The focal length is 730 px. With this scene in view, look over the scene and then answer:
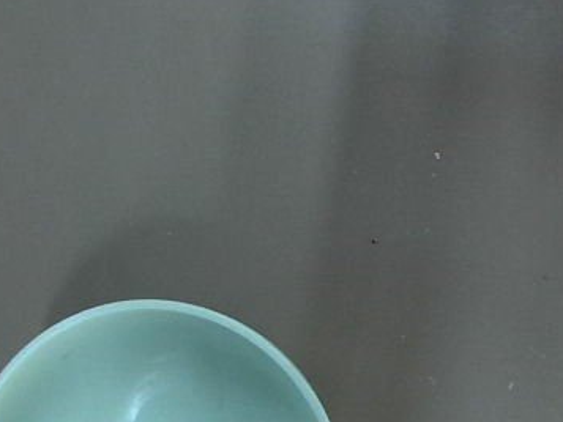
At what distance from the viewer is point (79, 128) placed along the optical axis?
1.052 feet

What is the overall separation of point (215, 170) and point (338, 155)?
0.053 metres

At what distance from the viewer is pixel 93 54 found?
32.1 cm

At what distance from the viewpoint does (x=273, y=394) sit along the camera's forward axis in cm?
28.9

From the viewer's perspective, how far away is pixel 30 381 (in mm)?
272

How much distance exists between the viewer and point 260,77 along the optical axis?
308 millimetres

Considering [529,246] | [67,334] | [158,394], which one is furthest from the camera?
[158,394]

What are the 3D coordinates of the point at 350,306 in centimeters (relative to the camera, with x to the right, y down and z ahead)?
(2.9, 3.9, 29.9)

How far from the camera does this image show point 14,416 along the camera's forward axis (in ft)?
0.896

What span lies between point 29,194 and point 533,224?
214 millimetres

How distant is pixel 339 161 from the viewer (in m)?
0.301

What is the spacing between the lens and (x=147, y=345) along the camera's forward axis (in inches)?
11.50

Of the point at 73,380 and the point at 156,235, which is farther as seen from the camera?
the point at 156,235

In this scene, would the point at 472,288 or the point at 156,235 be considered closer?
the point at 472,288

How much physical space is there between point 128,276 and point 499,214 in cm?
15.7

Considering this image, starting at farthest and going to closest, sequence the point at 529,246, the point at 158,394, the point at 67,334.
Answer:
1. the point at 158,394
2. the point at 529,246
3. the point at 67,334

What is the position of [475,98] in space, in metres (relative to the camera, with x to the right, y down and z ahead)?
(0.079, -0.046, 0.293)

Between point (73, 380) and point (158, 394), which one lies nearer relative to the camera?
point (73, 380)

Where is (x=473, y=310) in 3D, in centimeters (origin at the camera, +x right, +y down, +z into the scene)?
(7.8, 4.0, 29.0)

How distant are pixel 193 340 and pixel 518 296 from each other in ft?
0.426

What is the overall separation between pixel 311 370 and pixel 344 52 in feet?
0.436

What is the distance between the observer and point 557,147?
0.940 ft

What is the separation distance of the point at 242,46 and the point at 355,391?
15.2 cm
